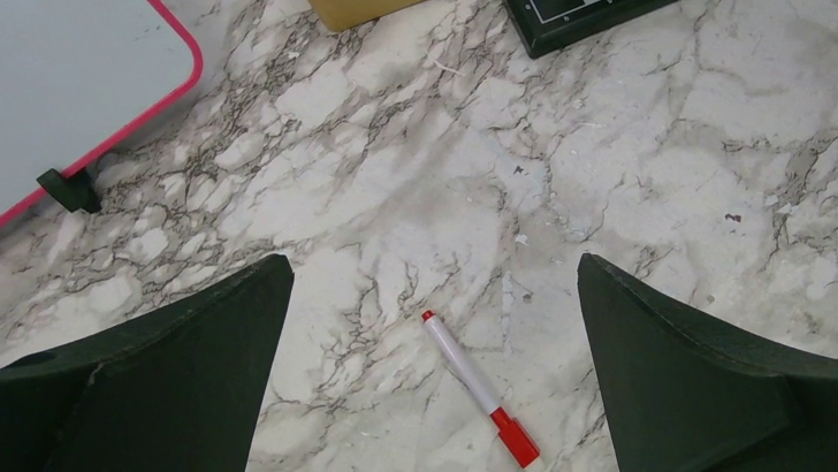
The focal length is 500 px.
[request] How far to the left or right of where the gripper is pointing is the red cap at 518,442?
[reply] Roughly 42 mm right.
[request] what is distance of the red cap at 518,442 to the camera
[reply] Approximately 282 mm.
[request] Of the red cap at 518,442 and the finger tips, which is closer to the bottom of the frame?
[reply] The red cap at 518,442 is closer to the bottom edge than the finger tips.
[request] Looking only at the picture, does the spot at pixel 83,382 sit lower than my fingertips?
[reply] Yes.
